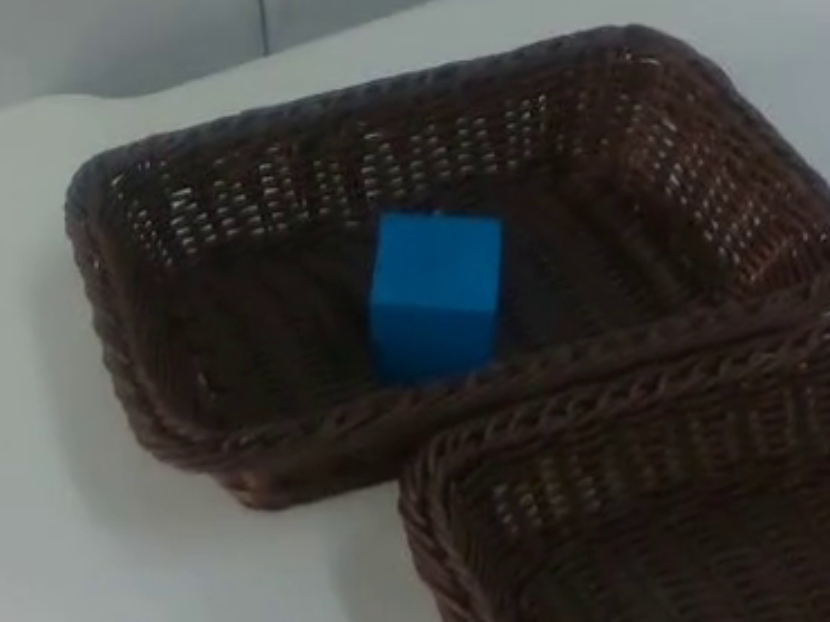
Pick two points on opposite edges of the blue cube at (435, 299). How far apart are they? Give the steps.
True span ~ 4.9 cm
Edge pixels: (370, 299), (497, 299)
Apparent span = 497 - 370 = 127 px
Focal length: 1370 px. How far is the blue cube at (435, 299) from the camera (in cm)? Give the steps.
Depth = focal length * true span / apparent span = 1370 * 4.9 / 127 = 52.9 cm
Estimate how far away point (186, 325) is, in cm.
60.0
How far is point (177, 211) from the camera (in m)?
0.611
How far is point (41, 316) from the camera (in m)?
0.633
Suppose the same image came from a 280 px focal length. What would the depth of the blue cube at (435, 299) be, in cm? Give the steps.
Depth = focal length * true span / apparent span = 280 * 4.9 / 127 = 10.8 cm
